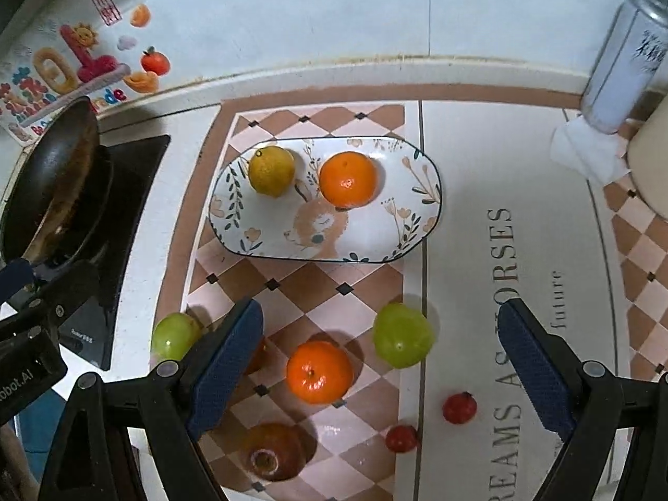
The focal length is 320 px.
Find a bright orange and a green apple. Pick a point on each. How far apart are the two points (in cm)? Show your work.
Bright orange: at (318, 370), depth ≈ 25.7 cm
Green apple: at (402, 333), depth ≈ 26.8 cm
Gap across the image ≈ 8.1 cm
Depth gap = 26.8 - 25.7 = 1.1 cm
Straight-line distance = √(gap across the image² + depth gap²) = √(8.1² + 1.1²) = 8.2 cm
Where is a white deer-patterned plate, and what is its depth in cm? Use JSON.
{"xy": [295, 224], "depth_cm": 36.7}
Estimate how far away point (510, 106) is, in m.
0.432
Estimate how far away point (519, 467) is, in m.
0.231
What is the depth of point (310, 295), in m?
0.336
